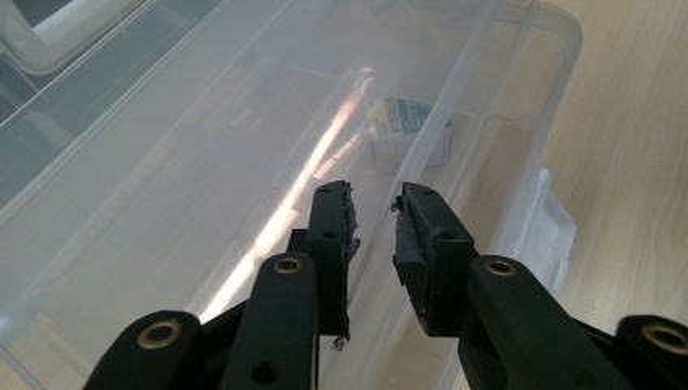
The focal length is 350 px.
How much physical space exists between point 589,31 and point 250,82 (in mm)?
366

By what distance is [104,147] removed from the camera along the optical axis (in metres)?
0.36

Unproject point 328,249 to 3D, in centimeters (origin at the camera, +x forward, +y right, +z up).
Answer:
(8.0, -0.4, -1.2)

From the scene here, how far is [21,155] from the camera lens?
0.34m

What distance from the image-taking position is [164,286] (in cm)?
28.3

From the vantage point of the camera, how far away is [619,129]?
11.74 inches

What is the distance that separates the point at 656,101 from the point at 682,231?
0.424 feet

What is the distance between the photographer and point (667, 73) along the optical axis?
321mm

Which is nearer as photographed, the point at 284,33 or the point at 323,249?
the point at 323,249

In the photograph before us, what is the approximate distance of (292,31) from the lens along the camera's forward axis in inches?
16.83

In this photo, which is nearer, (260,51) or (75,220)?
(75,220)

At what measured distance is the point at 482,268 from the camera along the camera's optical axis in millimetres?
73

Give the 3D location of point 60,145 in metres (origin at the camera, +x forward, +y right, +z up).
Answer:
(0.357, -0.290, 0.051)

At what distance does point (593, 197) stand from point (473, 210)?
0.09 m

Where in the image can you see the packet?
[398,122]

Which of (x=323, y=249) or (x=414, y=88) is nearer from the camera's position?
(x=323, y=249)

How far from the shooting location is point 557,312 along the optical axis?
0.06 m

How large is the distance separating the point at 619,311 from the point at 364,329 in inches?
6.53
